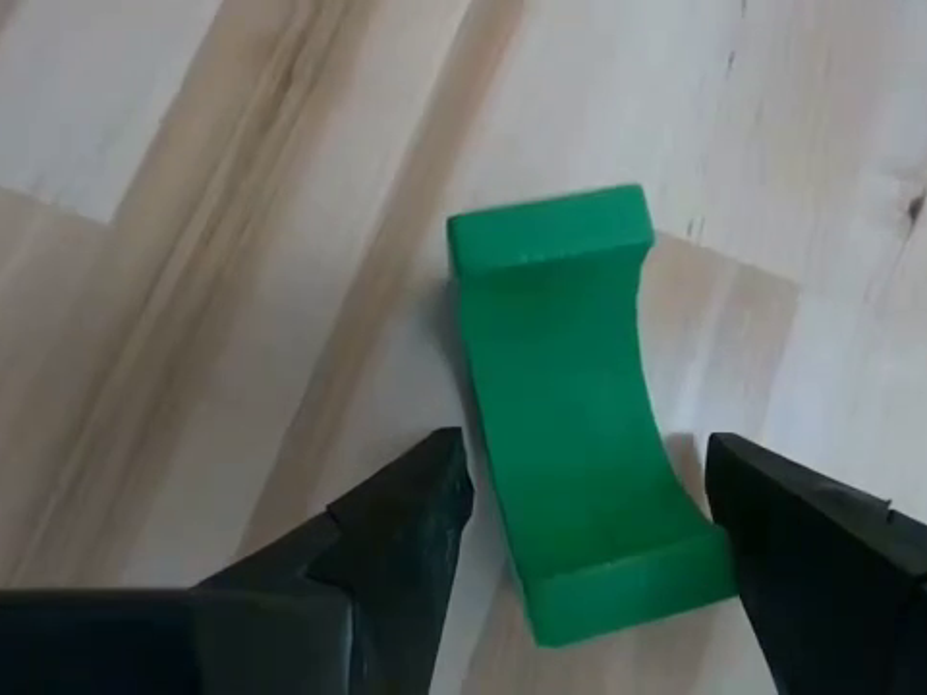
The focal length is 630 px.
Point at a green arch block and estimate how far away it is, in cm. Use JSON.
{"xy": [620, 551], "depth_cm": 9.1}
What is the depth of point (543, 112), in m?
0.12
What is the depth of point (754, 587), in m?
0.09
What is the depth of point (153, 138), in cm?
11.4
